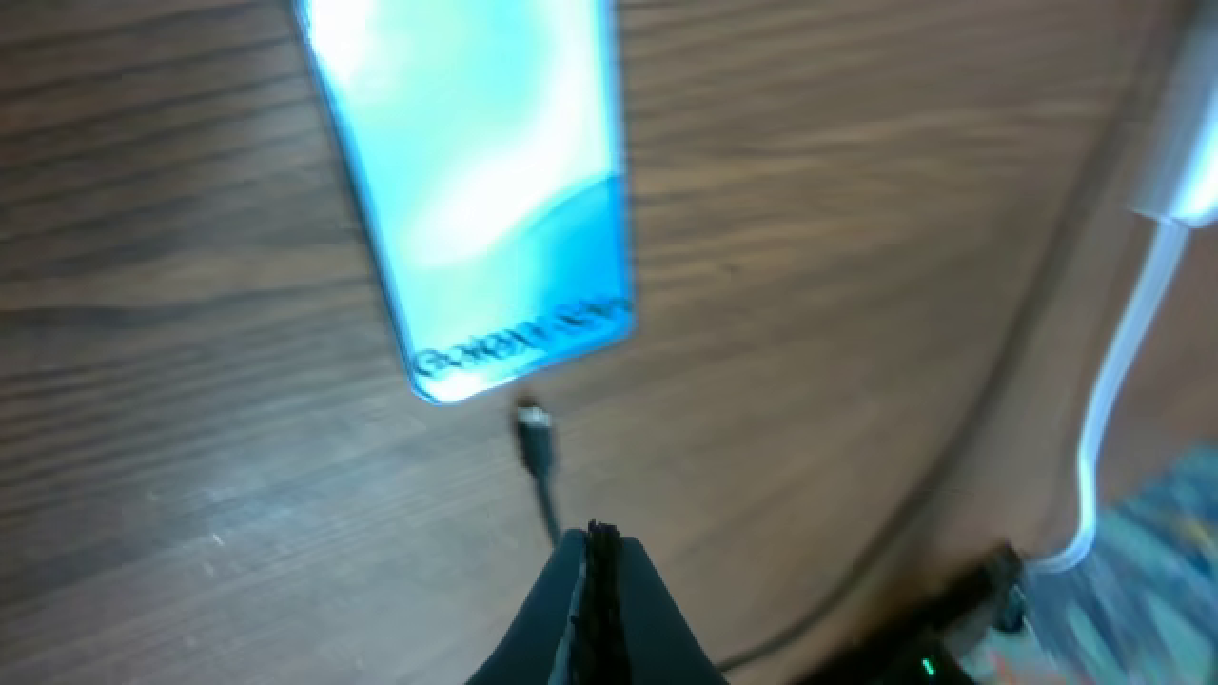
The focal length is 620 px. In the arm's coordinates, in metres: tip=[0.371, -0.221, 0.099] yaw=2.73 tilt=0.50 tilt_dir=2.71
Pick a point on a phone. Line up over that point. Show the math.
Phone: at (471, 92)
Going straight down, the gripper lands at: (435, 321)
Error right in the picture ≈ 0.015 m
Error up in the picture ≈ 0.060 m
Picture right, in the arm's axes = (cos(yaw), sin(yaw)) = (cos(2.73), sin(2.73)) = (-0.916, 0.400)
Picture up, in the arm's axes = (-sin(yaw), cos(yaw)) = (-0.400, -0.916)
Move = error right · picture right + error up · picture up = 0.015 · (-0.916, 0.400) + 0.060 · (-0.400, -0.916) = (-0.038, -0.049) m
Target = tip + move = (0.371, -0.221) + (-0.038, -0.049) = (0.333, -0.270) m
Distance to move = √((-0.038)² + (-0.049)²) = 0.062 m
Lined up before moving (within 0.02 m)? 0.062 ≥ 0.02, so no
